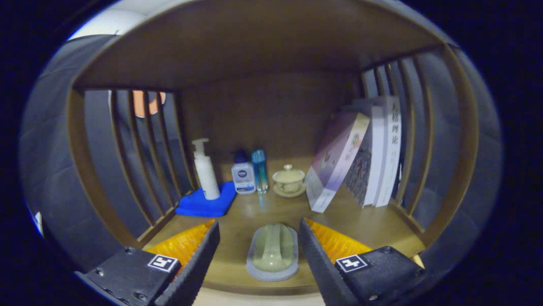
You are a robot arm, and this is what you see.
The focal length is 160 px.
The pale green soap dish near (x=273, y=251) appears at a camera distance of 173 mm.
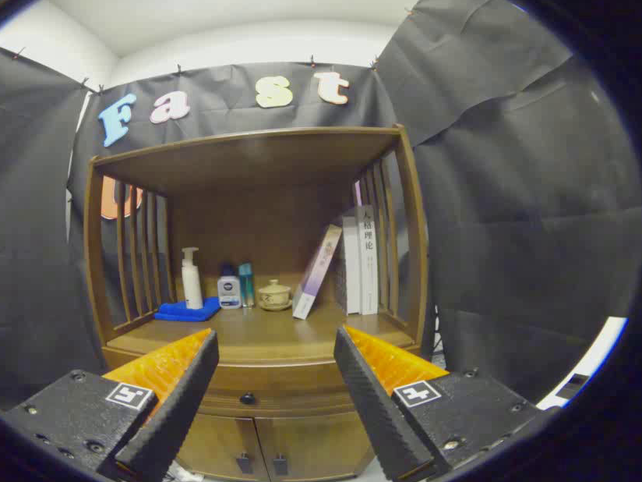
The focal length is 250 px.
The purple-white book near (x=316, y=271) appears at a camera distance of 531 mm.
